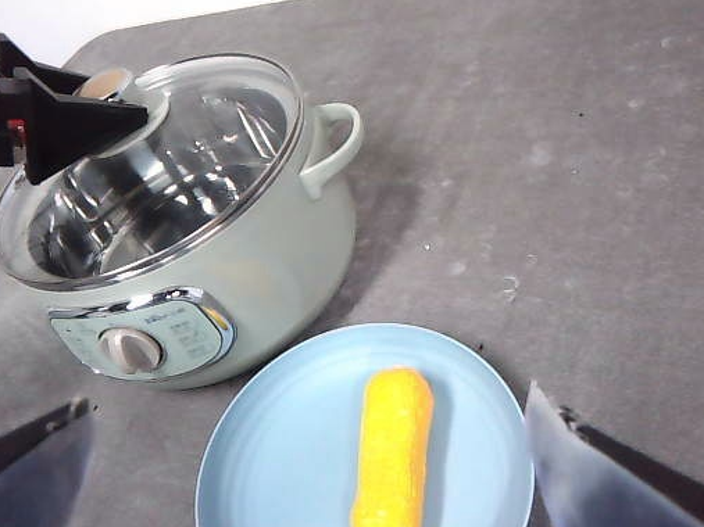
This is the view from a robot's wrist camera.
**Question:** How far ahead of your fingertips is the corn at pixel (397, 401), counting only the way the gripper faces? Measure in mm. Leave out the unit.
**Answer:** 197

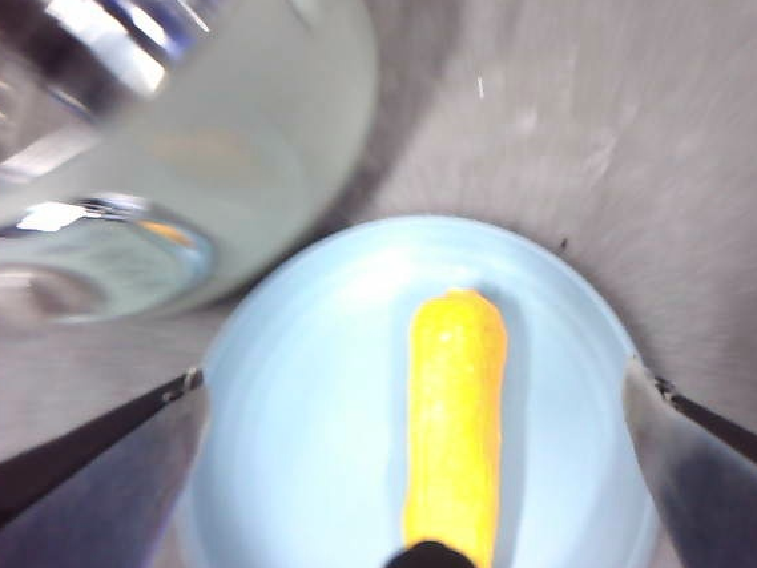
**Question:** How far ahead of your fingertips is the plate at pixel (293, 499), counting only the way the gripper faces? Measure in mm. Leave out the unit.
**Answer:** 97

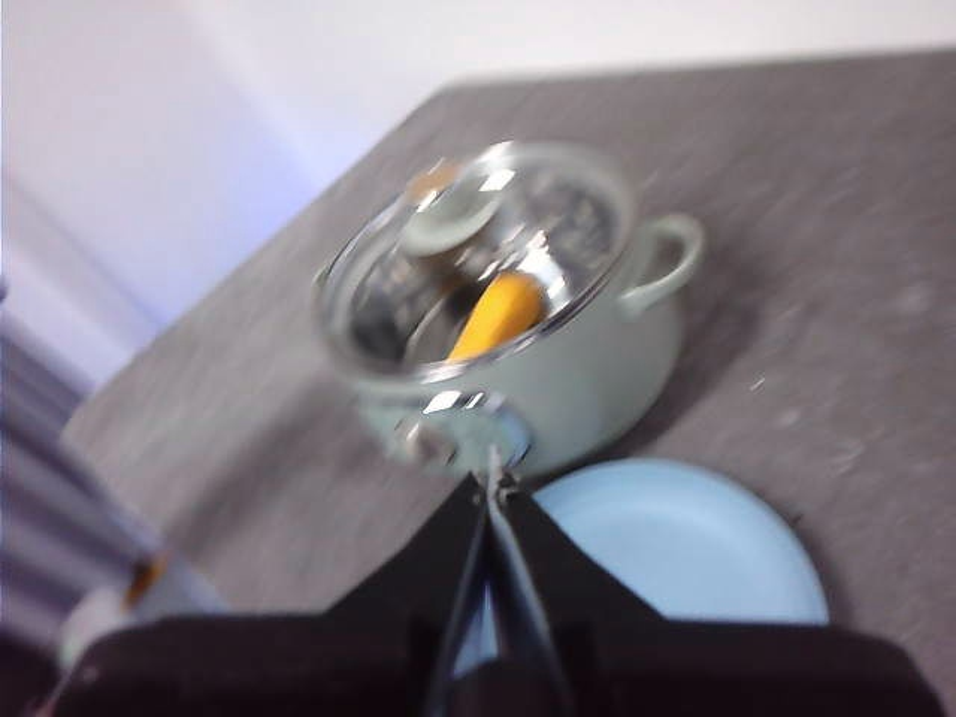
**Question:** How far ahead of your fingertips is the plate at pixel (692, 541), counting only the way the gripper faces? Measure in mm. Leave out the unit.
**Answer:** 220

